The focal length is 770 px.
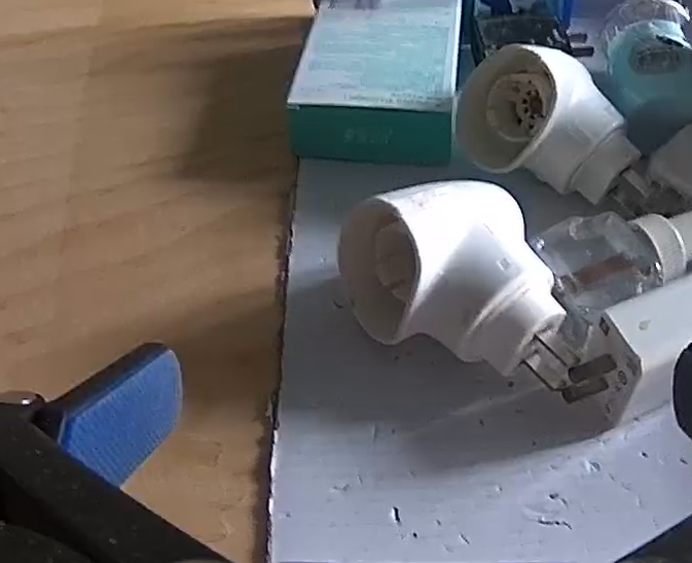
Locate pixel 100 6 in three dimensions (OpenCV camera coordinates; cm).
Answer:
(-14.9, -15.8, 42.1)

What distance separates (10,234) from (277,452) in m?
0.16

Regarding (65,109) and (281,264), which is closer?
(281,264)

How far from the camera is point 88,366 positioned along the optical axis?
26.5 cm

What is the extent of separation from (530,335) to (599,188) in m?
0.09

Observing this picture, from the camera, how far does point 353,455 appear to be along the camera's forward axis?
235 mm

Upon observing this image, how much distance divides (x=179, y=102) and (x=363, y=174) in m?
0.11

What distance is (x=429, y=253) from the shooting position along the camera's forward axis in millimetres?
224

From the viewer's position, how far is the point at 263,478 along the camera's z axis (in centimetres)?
23.4

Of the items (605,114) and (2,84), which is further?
(2,84)

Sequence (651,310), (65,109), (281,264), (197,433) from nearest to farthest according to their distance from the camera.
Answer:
(651,310) → (197,433) → (281,264) → (65,109)

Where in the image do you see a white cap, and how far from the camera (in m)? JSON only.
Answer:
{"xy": [689, 236], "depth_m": 0.258}

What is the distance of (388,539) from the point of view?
0.22 m

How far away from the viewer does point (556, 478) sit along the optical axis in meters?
0.22

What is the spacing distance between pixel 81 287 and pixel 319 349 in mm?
99

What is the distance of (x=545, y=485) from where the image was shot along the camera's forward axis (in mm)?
222

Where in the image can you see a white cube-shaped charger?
(681, 327)

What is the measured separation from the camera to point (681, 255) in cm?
25.4

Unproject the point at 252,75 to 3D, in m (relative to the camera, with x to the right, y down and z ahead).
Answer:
(-0.047, -0.099, 0.366)
